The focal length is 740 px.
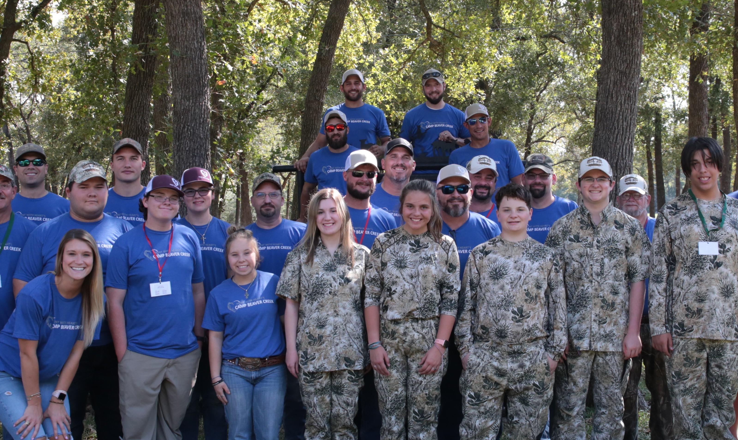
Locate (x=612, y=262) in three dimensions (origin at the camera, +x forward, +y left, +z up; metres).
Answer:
(5.36, -1.79, -0.31)

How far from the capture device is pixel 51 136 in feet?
101

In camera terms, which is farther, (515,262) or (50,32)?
(50,32)

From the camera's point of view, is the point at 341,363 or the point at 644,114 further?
the point at 644,114

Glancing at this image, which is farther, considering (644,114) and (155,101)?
(644,114)

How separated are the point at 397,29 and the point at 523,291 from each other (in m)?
21.4

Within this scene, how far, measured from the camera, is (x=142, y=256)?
5.31 metres

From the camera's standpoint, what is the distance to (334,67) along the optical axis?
2238cm

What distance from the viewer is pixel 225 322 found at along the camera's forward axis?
541 cm

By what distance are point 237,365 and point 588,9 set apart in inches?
298

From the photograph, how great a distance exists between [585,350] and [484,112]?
297cm

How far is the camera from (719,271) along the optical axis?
5.23 meters

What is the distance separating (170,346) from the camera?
17.4 feet

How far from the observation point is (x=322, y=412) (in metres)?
5.23

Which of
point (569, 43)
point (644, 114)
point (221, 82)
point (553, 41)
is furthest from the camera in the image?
point (644, 114)

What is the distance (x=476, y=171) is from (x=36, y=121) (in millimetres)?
34129

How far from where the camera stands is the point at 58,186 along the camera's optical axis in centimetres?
4277

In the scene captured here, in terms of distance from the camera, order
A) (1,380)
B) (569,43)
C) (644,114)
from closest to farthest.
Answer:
(1,380), (569,43), (644,114)

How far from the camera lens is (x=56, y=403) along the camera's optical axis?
4.99 m

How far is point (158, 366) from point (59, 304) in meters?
0.80

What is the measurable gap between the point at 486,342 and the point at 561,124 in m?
32.4

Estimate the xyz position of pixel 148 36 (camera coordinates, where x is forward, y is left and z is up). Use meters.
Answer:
(11.20, 3.24, 2.69)

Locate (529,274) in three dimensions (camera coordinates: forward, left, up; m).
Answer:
(5.14, -1.12, -0.39)
